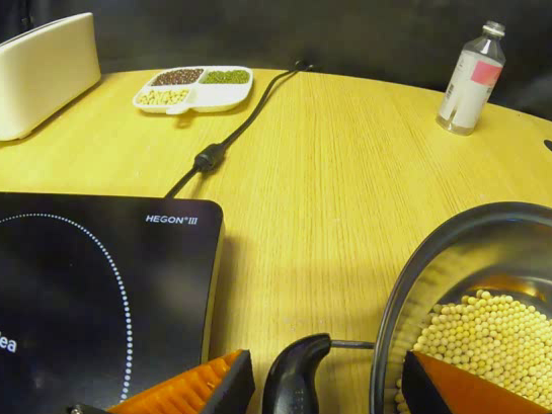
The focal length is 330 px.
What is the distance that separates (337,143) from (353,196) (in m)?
0.094

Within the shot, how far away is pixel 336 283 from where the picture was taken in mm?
218

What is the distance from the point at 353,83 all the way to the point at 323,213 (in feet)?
1.056

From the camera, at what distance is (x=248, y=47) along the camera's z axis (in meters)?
0.505

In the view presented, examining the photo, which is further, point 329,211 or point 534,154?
point 534,154

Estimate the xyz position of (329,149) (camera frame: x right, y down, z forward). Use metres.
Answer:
(0.055, -0.070, 0.335)

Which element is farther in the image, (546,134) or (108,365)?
(546,134)

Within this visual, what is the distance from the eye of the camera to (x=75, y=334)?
0.135 metres

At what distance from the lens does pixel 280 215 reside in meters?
0.264

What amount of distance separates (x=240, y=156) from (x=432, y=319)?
9.47 inches

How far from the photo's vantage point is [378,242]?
0.246m

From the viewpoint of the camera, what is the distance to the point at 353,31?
454 mm

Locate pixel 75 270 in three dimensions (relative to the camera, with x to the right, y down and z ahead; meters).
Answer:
(-0.120, 0.039, 0.162)

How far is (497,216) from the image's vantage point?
6.64 inches

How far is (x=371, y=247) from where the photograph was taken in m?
0.241

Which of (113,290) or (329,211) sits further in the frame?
(329,211)

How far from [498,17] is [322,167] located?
452 millimetres
